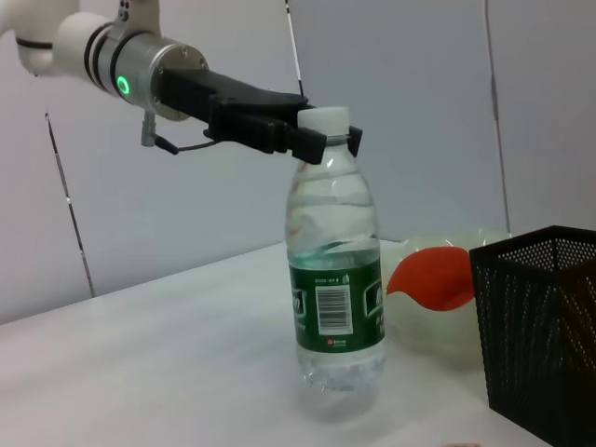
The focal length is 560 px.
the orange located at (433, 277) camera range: 50.1 centimeters
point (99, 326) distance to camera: 70.4 centimeters
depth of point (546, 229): 38.1 centimeters
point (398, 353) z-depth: 48.4 centimeters
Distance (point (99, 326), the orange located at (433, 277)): 42.8 centimeters
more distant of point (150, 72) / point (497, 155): point (497, 155)
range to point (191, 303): 73.3 centimeters
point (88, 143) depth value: 83.8 centimeters
